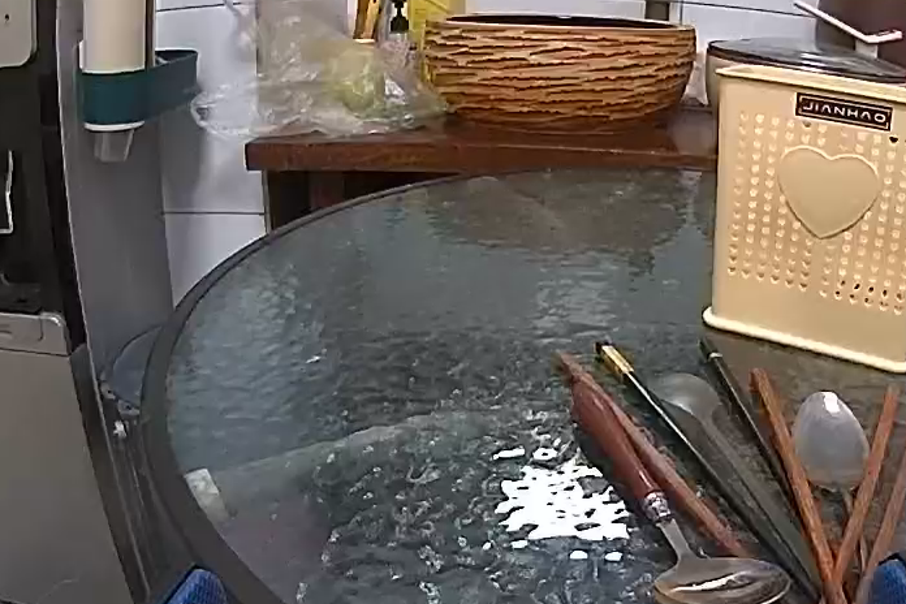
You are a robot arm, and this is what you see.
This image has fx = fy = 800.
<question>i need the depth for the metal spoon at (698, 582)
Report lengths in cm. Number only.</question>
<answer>25.6</answer>
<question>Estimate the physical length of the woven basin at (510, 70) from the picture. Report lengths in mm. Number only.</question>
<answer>357</answer>
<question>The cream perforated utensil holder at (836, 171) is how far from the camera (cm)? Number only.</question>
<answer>40.9</answer>
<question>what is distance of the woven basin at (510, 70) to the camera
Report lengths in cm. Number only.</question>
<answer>96.2</answer>
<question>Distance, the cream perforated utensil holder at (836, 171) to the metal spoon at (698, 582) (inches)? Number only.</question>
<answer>10.0</answer>
